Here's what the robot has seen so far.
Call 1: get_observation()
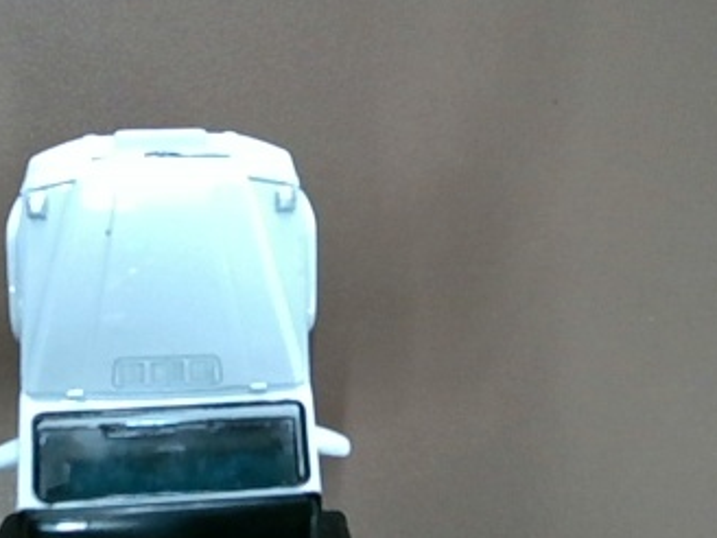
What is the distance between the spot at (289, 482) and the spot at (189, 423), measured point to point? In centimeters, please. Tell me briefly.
The distance is about 1.8 cm.
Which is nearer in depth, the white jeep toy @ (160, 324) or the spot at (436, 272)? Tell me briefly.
The white jeep toy @ (160, 324) is the nearer one.
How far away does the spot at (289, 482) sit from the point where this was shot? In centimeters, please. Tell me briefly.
Depth: 12.9 cm.
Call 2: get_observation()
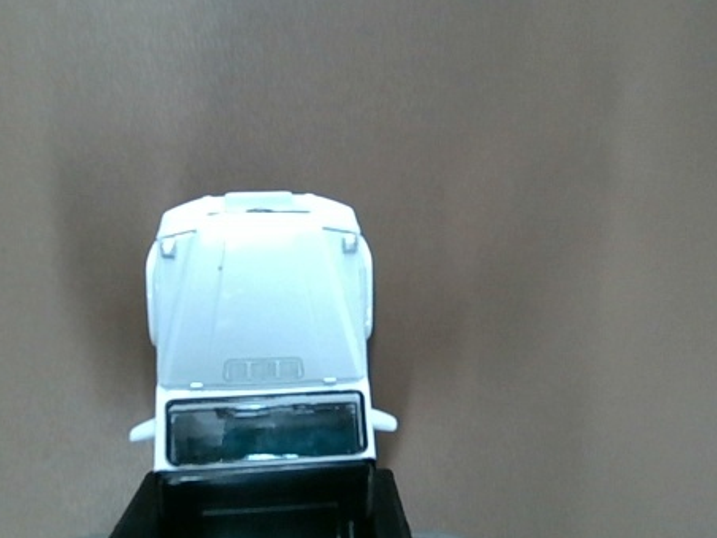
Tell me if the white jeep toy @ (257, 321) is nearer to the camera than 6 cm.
No
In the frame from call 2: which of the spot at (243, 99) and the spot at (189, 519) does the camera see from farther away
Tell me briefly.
The spot at (243, 99) is farther.
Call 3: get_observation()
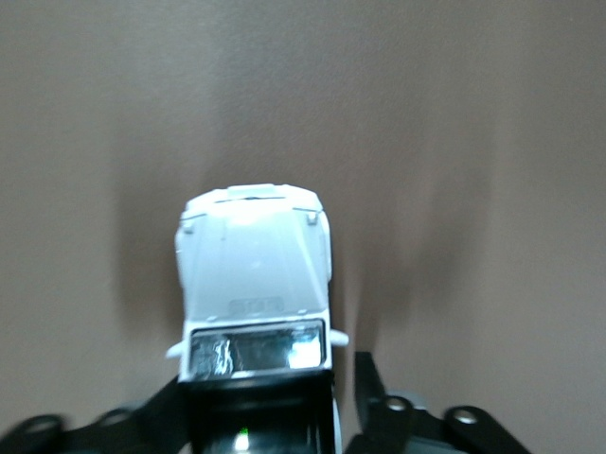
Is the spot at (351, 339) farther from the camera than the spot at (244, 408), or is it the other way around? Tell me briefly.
Probably the spot at (351, 339).
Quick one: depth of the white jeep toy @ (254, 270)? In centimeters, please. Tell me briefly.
It's 11.0 cm away.
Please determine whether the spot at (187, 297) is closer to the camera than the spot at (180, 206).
Yes
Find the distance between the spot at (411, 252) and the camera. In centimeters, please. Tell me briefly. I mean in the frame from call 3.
14.9 cm from the camera.
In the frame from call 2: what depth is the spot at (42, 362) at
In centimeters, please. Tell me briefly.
About 15.4 cm from the camera.
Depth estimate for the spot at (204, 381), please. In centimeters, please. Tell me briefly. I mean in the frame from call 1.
Its depth is about 13.1 cm.
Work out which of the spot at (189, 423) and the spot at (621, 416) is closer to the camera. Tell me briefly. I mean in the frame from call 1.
Looks like the spot at (189, 423).
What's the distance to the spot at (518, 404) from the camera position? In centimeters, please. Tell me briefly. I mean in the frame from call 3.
Roughly 16.6 cm from the viewpoint.
